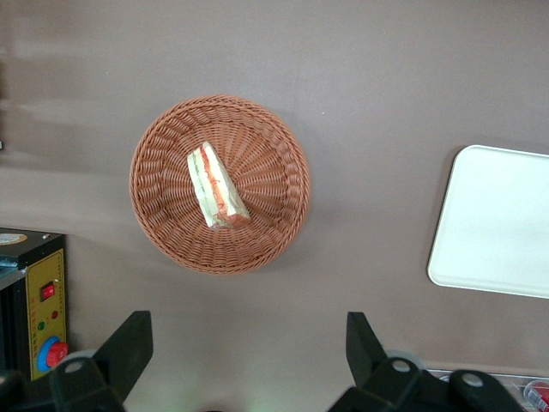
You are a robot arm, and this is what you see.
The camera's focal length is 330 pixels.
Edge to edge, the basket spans 29.0 centimetres.
